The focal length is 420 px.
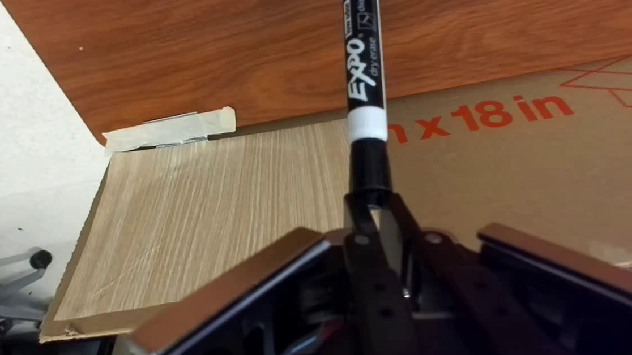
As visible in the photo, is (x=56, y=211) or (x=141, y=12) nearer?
(x=141, y=12)

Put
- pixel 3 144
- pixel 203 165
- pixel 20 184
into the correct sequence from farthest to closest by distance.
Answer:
pixel 20 184 → pixel 3 144 → pixel 203 165

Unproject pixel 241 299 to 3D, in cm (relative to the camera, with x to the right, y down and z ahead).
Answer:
(-1.7, 2.9, 9.7)

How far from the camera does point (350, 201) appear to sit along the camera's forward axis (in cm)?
15.6

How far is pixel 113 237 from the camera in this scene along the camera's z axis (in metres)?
0.299

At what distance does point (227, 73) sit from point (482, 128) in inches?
7.77

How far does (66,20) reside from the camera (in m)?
0.276

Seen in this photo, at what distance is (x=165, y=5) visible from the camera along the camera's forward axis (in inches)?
10.76

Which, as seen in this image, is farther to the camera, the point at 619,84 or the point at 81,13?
the point at 619,84

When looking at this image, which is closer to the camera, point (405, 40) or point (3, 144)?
point (405, 40)

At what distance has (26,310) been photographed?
1.535m

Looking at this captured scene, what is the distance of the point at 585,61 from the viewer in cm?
32.7

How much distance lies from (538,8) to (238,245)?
0.871ft

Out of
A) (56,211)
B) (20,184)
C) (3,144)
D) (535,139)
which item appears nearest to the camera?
(535,139)

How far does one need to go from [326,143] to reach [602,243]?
193 millimetres

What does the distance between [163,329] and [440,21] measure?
27.8 cm

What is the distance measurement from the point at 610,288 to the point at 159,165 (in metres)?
0.316

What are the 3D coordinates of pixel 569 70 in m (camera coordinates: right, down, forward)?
(0.202, -0.085, 0.335)

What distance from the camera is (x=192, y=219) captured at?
0.988 ft

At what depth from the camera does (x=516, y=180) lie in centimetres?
28.5

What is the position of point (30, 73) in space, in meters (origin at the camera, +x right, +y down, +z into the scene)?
(-0.710, -0.260, 1.013)

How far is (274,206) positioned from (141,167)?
12.5cm

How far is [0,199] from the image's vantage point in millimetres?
1284
